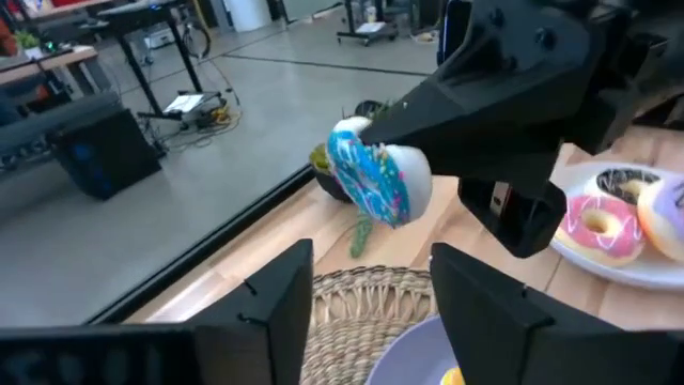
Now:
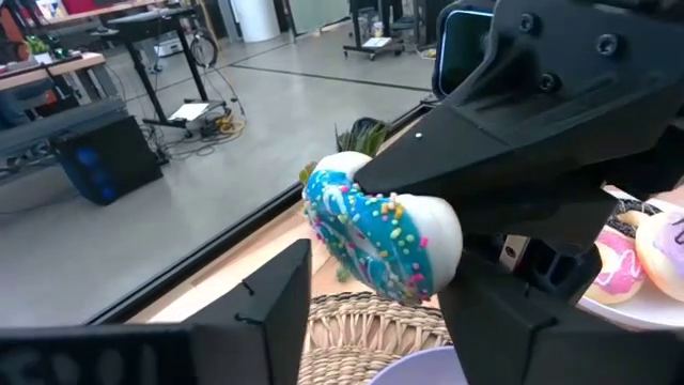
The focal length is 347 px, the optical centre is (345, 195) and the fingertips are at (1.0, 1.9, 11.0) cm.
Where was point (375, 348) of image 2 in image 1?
[392, 316]
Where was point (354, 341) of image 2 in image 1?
[371, 311]
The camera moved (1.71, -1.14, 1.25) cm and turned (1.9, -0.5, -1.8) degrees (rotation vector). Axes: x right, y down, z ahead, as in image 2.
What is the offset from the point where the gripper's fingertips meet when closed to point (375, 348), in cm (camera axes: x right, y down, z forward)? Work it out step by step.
Same point in image 1: (392, 316)
Lens distortion: small
With the camera's turn undone = (392, 316) rotated by (-1.9, 0.5, 1.8) degrees = (392, 331)
Parallax in x = 392 - 375 = 17 px
Pixels from centre = 392 - 345 = 47 px
Depth = (focal length · move right - pixels from centre · move ahead) / parallax = (347 · 1.71 - 47 · 1.25) / 17 = (593.37 - 58.75) / 17 = 534.62 / 17 = 31.4 cm
Right of the camera = (x - centre x) · depth / focal length = (375 - 345) · 31.4 / 347 = 2.7 cm
Down from the camera = (y - centre y) · depth / focal length = (348 - 195) · 31.4 / 347 = 13.8 cm
From the fingertips = (right, down, depth) - fingertips = (2.7, 13.8, 31.4) - (1.0, 1.9, 11.0) = (1.7, 11.9, 20.4) cm
Between the fingers? no
